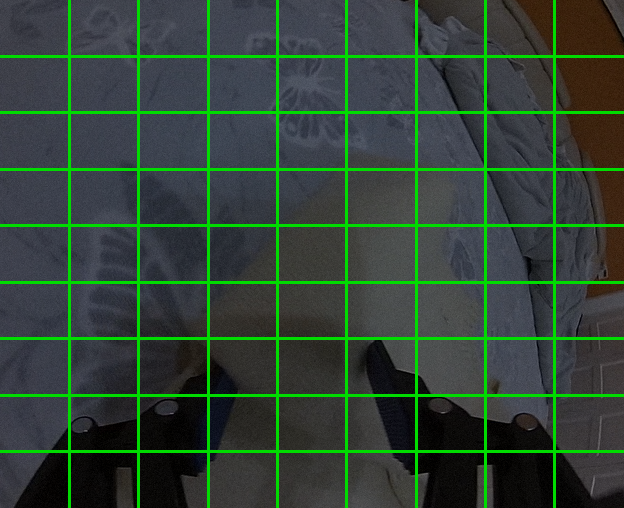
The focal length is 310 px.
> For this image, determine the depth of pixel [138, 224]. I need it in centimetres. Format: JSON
{"answer_cm": 11.3}
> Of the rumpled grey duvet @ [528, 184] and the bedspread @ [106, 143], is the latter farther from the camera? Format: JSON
{"answer": false}
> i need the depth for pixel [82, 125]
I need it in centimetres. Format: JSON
{"answer_cm": 10.0}
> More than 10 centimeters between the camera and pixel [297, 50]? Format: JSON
{"answer": true}
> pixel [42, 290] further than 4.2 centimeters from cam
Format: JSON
{"answer": true}
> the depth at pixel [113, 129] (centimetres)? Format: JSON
{"answer_cm": 11.1}
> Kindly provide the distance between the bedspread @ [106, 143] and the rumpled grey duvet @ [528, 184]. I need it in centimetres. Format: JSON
{"answer_cm": 91.9}
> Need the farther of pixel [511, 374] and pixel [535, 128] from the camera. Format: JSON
{"answer": "pixel [535, 128]"}
